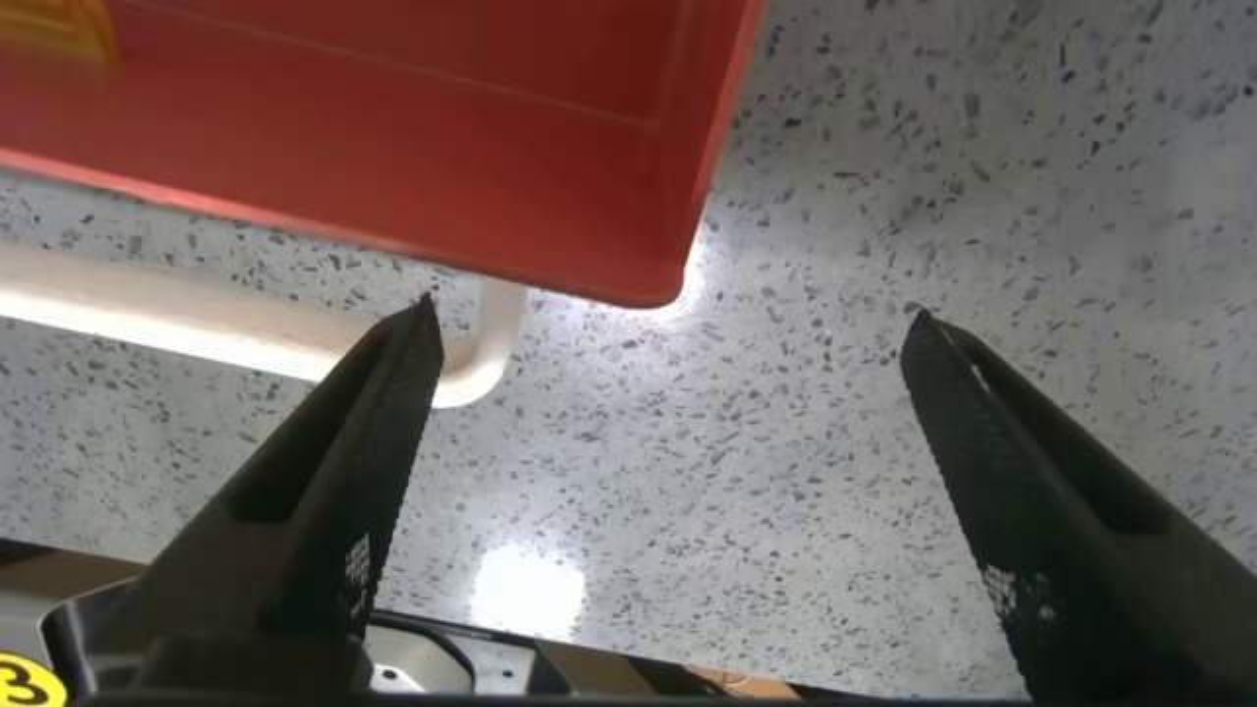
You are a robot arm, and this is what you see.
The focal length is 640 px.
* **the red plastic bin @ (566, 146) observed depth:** 12 centimetres
